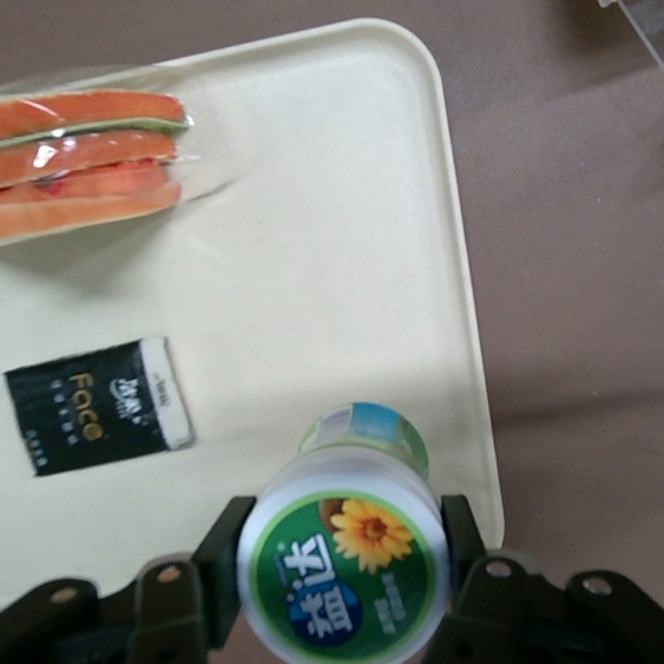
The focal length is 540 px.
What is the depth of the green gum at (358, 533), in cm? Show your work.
Physical span ≈ 4.9 cm
Edge pixels: (241, 533), (443, 533)
Apparent span = 443 - 241 = 202 px
Distance from the camera = focal length · physical span / apparent span = 540 · 4.9 / 202 = 13.1 cm
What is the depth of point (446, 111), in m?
0.235
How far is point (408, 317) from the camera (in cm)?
25.3
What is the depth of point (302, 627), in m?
0.130
